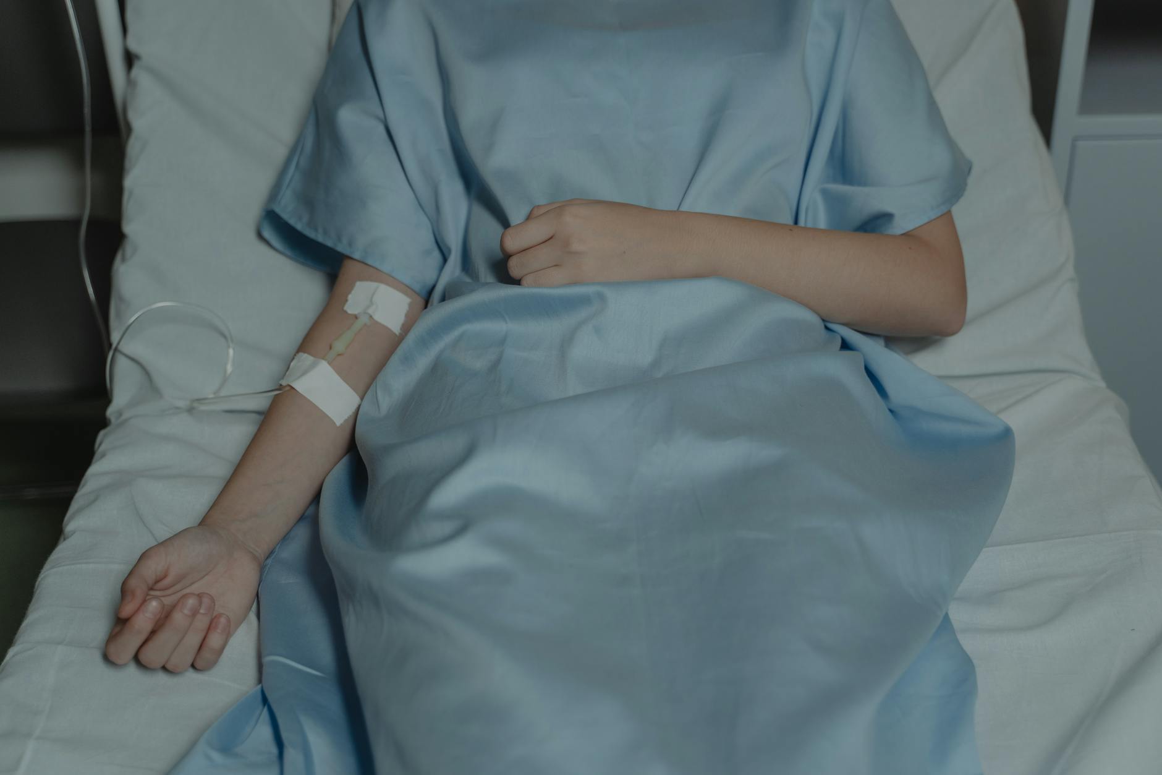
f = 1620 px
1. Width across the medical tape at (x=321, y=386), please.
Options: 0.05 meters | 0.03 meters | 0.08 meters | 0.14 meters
0.03 meters
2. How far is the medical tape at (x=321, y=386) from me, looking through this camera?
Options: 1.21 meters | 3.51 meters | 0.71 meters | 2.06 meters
1.21 meters
